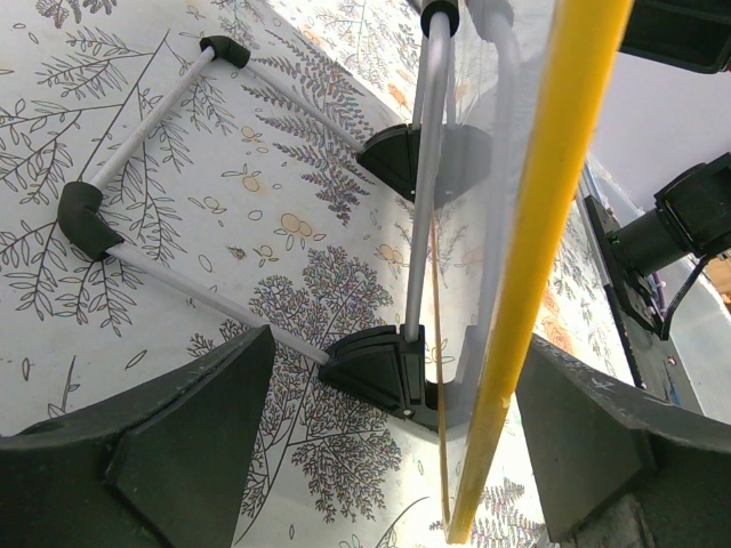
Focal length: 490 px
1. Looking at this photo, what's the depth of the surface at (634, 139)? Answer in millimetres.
784 millimetres
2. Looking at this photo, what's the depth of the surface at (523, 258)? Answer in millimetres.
69 millimetres
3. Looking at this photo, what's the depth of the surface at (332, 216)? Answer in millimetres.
247 millimetres
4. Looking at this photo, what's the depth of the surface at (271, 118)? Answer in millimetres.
258 millimetres
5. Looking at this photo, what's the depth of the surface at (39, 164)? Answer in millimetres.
161 millimetres
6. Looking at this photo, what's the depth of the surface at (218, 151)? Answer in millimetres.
218 millimetres
